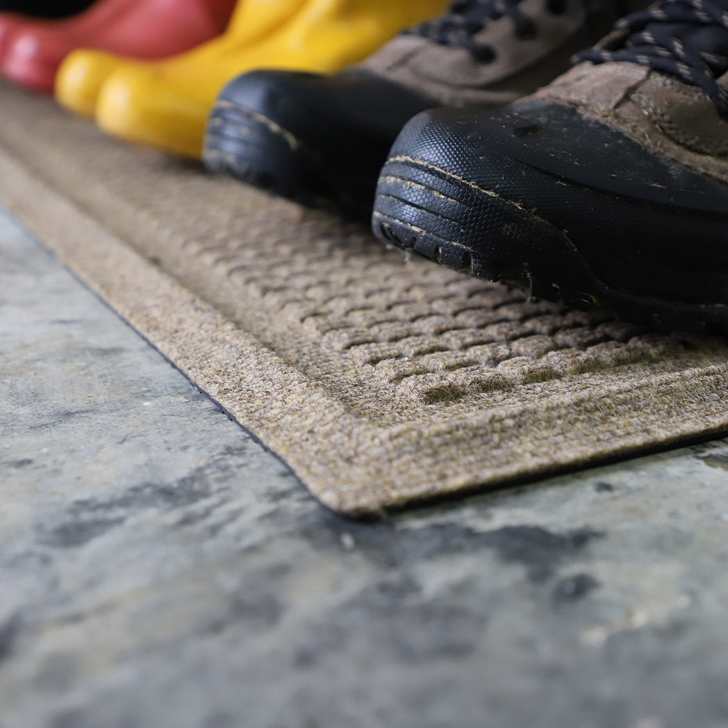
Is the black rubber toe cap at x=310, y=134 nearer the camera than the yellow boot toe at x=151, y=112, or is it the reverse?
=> The black rubber toe cap, I think.
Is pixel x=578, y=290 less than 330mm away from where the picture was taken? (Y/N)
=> N
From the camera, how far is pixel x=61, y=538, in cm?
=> Looks like 37.6cm.
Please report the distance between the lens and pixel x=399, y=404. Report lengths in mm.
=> Its depth is about 432mm.
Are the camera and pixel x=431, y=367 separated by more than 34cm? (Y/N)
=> Y
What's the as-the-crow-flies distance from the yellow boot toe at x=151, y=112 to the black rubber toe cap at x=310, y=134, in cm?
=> That's roughly 14.9cm.
